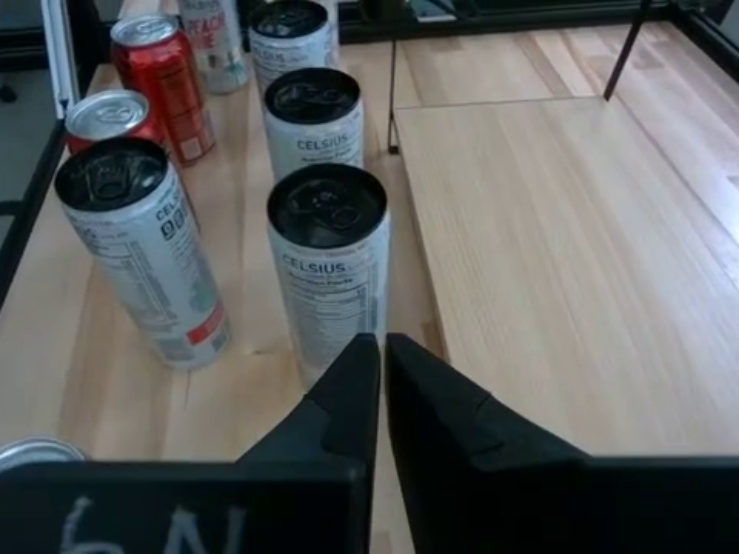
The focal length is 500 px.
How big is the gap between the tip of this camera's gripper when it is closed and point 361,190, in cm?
13.2

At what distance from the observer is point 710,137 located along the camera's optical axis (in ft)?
1.654

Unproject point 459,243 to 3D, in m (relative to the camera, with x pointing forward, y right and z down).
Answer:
(0.357, 0.063, -0.023)

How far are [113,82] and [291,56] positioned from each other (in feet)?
1.170

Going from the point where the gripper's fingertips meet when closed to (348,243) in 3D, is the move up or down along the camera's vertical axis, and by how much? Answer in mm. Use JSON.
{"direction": "up", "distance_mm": 31}

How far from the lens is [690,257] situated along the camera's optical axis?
0.352 metres

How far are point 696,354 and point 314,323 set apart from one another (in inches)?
9.04

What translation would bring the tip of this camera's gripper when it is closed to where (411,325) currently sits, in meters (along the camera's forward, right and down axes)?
(0.257, 0.026, 0.017)

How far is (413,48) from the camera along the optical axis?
2.002 feet

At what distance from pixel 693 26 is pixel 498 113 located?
0.355 metres

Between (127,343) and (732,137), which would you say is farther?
(732,137)

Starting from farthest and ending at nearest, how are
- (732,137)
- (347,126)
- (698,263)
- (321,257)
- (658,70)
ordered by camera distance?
(658,70)
(732,137)
(698,263)
(347,126)
(321,257)

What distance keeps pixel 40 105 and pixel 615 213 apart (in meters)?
2.376

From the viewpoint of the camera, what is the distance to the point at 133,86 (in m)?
0.401

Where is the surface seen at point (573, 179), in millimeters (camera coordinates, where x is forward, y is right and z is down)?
(399, 159, -77)

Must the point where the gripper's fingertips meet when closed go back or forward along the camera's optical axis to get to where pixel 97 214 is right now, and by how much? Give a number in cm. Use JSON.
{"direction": "forward", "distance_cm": 11.1}

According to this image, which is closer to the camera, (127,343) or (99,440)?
(99,440)

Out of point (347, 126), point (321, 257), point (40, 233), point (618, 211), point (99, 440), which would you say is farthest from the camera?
point (40, 233)

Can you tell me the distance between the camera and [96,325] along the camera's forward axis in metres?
0.361

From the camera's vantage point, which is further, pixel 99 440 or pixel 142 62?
pixel 142 62

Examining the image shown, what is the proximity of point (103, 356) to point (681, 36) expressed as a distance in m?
0.727

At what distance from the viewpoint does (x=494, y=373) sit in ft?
0.969

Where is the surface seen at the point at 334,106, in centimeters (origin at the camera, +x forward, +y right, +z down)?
(27.3, -1.9, -9.3)

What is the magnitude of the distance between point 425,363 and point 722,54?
68.3 cm

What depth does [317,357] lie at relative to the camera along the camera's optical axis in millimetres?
279

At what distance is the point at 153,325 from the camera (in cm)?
29.3

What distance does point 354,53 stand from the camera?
60.3 cm
